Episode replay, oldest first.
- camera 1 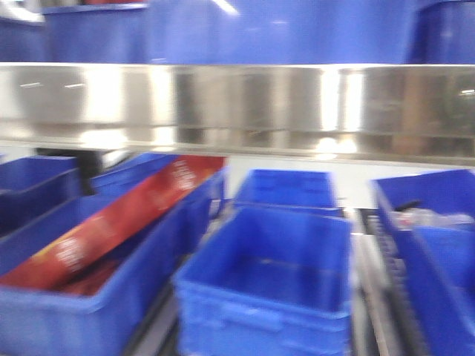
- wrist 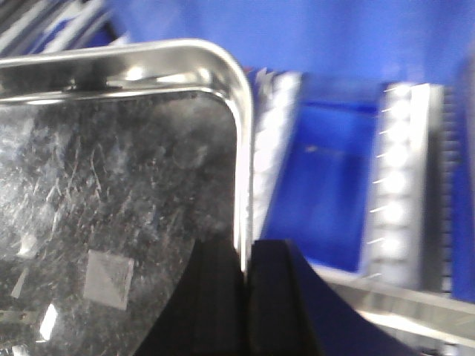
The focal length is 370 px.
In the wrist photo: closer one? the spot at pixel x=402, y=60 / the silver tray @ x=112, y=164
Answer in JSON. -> {"answer": "silver tray @ x=112, y=164"}
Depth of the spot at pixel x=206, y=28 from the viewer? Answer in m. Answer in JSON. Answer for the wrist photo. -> {"answer_m": 0.447}
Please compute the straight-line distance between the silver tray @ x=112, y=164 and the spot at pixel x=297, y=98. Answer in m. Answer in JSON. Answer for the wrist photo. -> {"answer_m": 0.371}
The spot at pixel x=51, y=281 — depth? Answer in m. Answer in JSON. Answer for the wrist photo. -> {"answer_m": 0.173}
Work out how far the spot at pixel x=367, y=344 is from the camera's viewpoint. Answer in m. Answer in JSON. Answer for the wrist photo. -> {"answer_m": 0.065}
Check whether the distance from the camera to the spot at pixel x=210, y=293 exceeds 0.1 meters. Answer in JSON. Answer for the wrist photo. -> {"answer": false}
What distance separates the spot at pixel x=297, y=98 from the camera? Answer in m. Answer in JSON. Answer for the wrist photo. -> {"answer_m": 0.505}
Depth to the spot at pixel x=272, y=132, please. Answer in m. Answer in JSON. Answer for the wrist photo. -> {"answer_m": 0.489}
